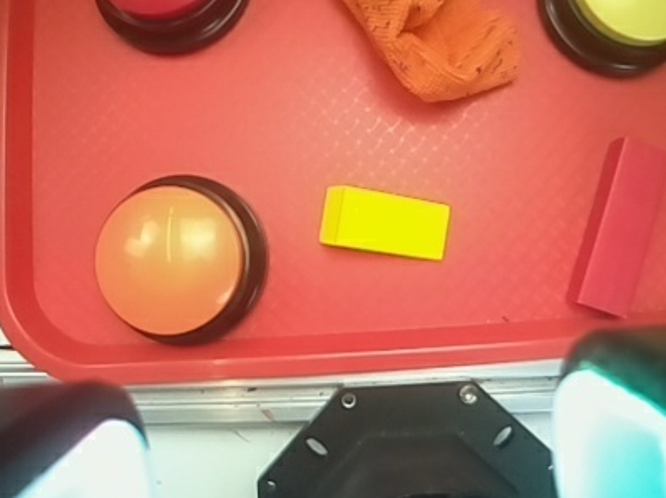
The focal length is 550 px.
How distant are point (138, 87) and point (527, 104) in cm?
21.7

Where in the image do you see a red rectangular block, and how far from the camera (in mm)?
[621, 226], 281 mm

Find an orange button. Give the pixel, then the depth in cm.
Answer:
[174,254], 26.5 cm

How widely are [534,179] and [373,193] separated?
0.294 feet

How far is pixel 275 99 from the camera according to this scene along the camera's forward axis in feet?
0.993

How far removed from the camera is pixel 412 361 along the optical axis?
11.04 inches

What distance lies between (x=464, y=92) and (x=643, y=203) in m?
0.113

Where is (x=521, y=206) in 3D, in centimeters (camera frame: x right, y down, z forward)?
(10.2, -2.3, 29.4)

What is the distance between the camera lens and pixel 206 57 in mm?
305

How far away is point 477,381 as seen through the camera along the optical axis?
0.283 meters

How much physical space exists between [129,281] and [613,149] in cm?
26.0

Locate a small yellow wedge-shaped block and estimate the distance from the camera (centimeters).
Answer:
(382, 223), 28.6 centimeters

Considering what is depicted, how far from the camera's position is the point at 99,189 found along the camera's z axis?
306 millimetres

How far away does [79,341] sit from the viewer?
302 millimetres

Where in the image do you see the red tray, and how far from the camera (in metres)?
[290,112], 0.302 metres

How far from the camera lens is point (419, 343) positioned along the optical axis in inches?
11.18

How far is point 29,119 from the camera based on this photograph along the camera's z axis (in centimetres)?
30.7

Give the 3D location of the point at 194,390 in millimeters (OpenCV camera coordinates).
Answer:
(-73, 74, 297)
